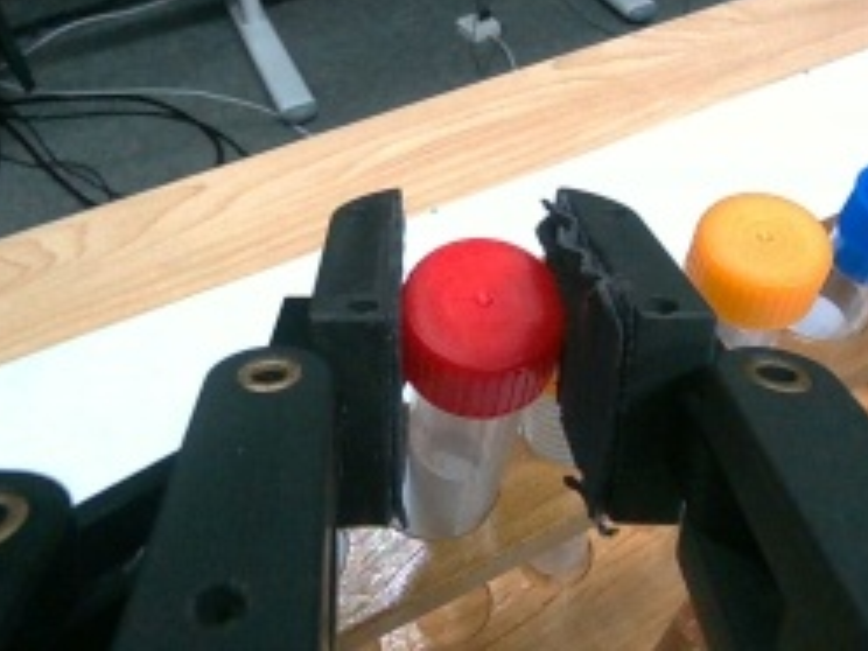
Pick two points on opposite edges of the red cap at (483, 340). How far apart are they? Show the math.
Physical size: about 2.4 cm
Opposite edges: (483, 239), (483, 418)
Apparent size = 418 - 239 = 179 px
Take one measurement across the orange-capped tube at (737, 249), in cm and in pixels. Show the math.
Physical size: about 2.1 cm
Opposite edges: (704, 216), (800, 312)
Apparent size = sqrt((800 - 704)^2 + (312 - 216)^2) = 136 px
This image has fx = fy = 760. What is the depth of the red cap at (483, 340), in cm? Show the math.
Depth = focal length * physical size / apparent size = 760 * 2.4 / 179 = 10.2 cm
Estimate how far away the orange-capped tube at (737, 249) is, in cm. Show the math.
Depth = focal length * physical size / apparent size = 760 * 2.1 / 136 = 11.7 cm
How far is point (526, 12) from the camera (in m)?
1.609
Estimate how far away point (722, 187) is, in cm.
30.9
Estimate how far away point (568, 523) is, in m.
0.130
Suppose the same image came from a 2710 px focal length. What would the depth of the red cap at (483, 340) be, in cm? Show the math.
Depth = focal length * physical size / apparent size = 2710 * 2.4 / 179 = 36.3 cm
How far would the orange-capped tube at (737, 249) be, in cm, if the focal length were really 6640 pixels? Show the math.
Depth = focal length * physical size / apparent size = 6640 * 2.1 / 136 = 102.5 cm
